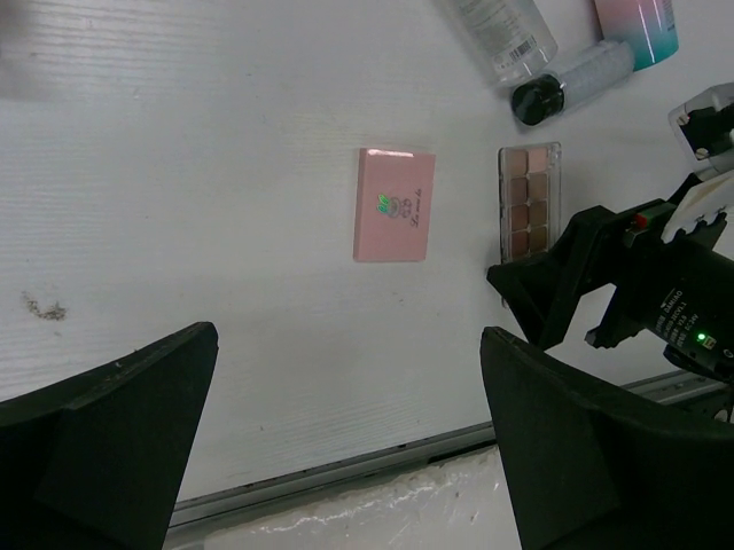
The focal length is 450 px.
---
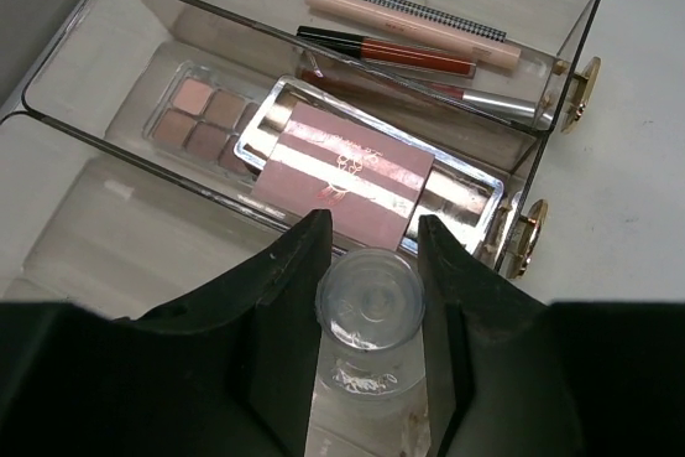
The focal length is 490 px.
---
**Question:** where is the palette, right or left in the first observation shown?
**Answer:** right

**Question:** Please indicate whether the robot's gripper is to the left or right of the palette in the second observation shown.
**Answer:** right

